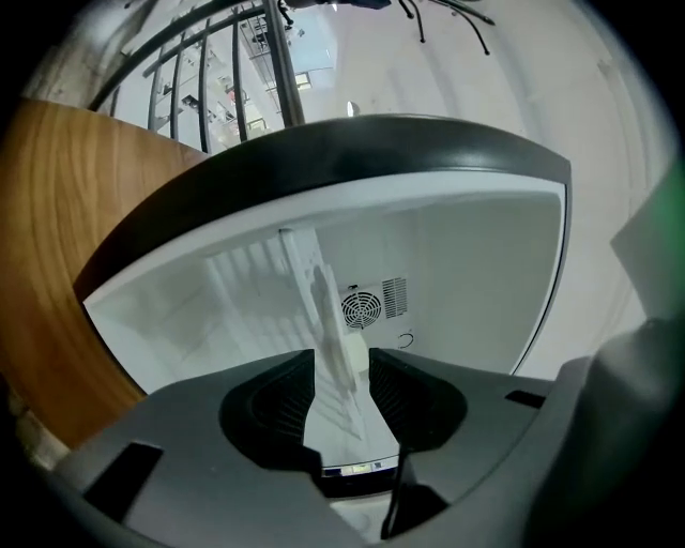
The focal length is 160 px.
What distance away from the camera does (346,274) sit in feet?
0.980

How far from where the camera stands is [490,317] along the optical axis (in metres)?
0.180

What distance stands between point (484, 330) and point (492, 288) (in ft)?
0.227

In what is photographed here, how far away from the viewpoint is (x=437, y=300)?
0.284m

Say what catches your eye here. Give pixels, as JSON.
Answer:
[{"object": "white shelf", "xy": [322, 301]}, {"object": "round fan vent", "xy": [362, 309]}, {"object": "wooden panel", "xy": [54, 268]}]

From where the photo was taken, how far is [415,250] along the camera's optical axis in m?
0.294

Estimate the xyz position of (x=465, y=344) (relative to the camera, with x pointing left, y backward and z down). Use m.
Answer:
(-0.214, -0.231, 0.122)

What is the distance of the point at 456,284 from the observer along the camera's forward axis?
23.5 cm

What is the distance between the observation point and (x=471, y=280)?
0.207 m

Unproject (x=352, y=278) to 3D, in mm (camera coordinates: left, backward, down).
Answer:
(-18, -302, 8)

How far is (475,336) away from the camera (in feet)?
0.681

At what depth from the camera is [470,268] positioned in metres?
0.204

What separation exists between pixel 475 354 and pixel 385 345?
18.9 centimetres
